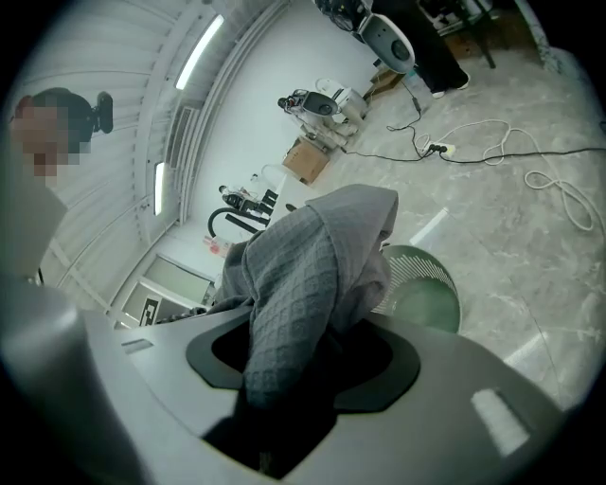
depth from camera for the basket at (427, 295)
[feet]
1.2ft
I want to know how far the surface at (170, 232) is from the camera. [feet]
10.2ft
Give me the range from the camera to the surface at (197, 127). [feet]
6.4ft
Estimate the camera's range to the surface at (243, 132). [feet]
8.0ft
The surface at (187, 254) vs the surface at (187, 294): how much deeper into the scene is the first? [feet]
1.4ft
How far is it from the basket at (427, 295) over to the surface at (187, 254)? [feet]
14.4ft
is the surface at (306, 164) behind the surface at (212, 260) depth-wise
no
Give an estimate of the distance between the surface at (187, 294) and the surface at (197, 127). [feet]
11.7ft
